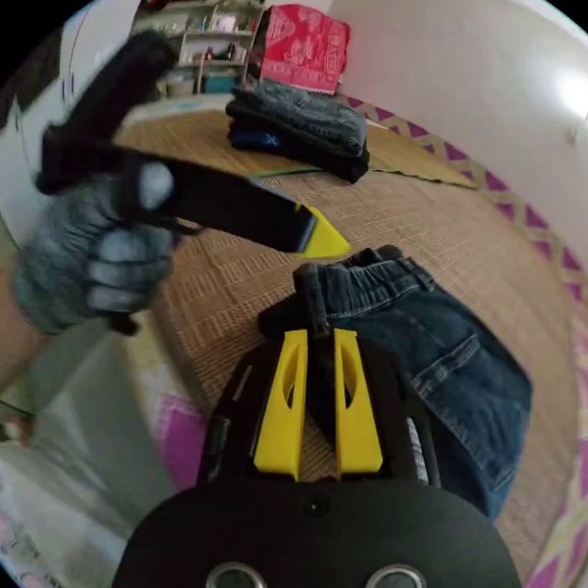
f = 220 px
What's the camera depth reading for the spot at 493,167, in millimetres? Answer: 1183 mm
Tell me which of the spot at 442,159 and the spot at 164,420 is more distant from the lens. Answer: The spot at 442,159
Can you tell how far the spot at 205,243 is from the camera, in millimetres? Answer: 338 mm
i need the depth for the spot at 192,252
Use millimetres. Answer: 324 mm
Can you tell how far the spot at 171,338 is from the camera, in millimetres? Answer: 243 mm
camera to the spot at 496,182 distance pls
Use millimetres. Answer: 1208 mm
